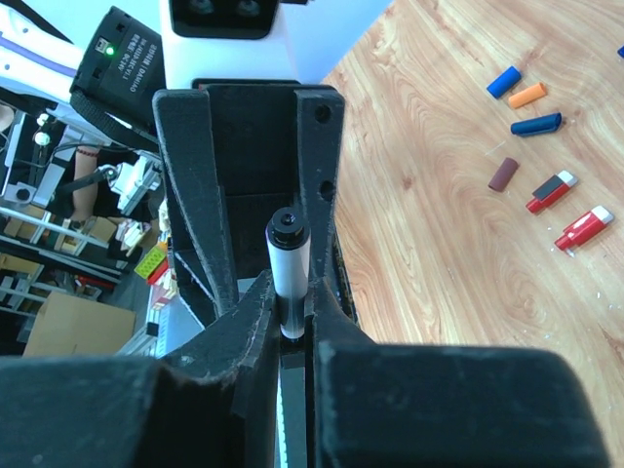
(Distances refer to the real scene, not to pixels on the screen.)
The estimated distance from point x=526, y=269 to point x=218, y=141 is 0.275m.
Point x=31, y=319 has a depth from the camera of 4.475m.
From the camera's viewpoint, the closer of point x=526, y=269 and point x=184, y=94 is point x=184, y=94.
The range from the camera to point x=125, y=328 is 3.582m.
Relative to point x=218, y=141, point x=350, y=155 is further back by 0.413m.
